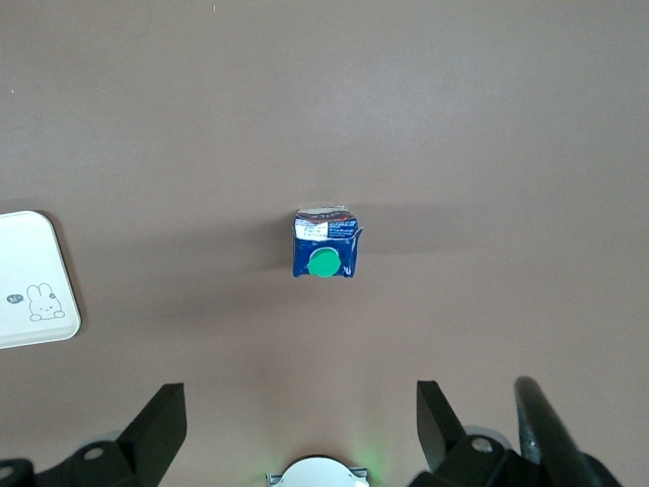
Prompt: Is the green cap located at x=322, y=261 too broad to fit between fingers with a 8 centimetres opening?
Response: No

Prompt: Relative to the dark-blue milk carton located at x=326, y=230, how far left/right, up/down and forward/back is the green cap located at x=322, y=261, using the camera's directions?
Response: 0.3 centimetres left / 3.2 centimetres down / 0.3 centimetres forward

